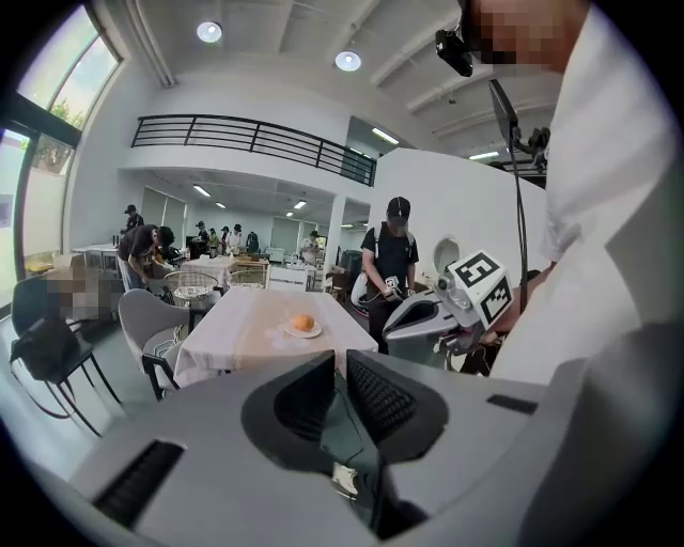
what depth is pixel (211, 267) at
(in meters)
roughly 1.722 meters
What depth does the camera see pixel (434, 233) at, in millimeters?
roughly 2427 millimeters
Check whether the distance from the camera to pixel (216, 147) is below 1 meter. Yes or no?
no
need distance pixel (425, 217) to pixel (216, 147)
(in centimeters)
roughly 425.4 centimeters
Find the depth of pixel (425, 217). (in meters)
roughly 2.576 meters
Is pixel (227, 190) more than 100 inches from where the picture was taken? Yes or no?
yes
